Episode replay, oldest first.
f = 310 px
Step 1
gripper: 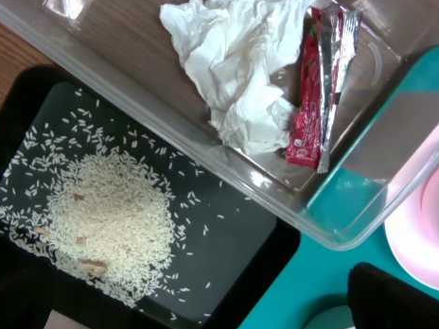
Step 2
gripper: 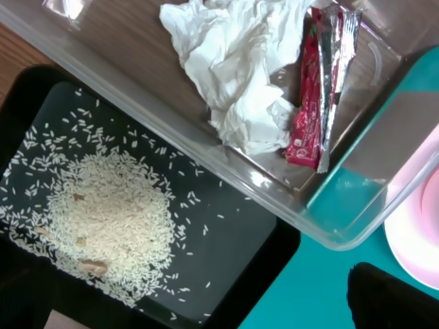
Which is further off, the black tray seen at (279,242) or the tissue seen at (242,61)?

The black tray

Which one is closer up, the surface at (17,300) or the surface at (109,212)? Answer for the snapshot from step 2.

The surface at (17,300)

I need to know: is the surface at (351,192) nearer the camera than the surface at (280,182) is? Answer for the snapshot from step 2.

Yes

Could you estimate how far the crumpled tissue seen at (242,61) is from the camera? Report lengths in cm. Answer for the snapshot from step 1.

24.9 centimetres

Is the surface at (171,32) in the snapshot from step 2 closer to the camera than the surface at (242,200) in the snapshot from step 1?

Yes

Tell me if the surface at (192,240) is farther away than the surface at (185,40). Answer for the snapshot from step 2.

Yes

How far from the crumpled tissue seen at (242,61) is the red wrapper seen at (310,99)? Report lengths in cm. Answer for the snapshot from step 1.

6.6 centimetres

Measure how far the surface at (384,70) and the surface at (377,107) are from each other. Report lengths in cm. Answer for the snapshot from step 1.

3.4 centimetres

